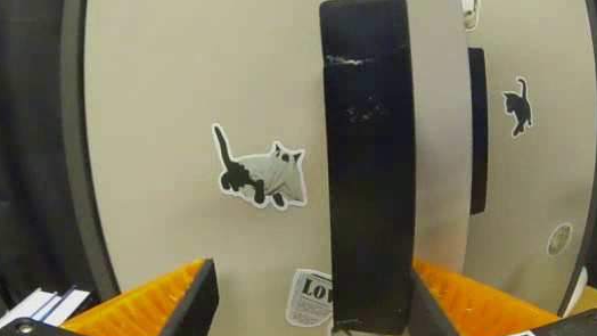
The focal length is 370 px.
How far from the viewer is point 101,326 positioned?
9.3cm

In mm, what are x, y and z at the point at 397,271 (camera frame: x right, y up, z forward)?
(37, -47, 132)

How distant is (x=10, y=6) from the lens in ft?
1.48

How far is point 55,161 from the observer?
1.855 feet

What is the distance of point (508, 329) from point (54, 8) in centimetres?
75.1

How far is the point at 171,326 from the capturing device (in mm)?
100

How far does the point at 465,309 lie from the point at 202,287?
97 millimetres

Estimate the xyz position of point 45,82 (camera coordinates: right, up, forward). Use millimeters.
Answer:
(-460, 151, 525)

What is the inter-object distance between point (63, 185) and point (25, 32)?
330 millimetres

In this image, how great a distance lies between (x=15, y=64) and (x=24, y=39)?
55 millimetres

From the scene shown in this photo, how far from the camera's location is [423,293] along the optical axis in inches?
4.81

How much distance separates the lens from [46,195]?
22.43 inches

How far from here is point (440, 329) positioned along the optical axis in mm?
98

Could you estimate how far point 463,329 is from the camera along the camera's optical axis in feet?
0.32

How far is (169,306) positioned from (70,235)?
2.087 ft

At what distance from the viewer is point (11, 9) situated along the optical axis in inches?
17.95

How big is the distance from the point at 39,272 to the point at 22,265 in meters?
0.04

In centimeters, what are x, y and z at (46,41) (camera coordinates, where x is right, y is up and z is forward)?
(-46.2, 23.4, 50.5)
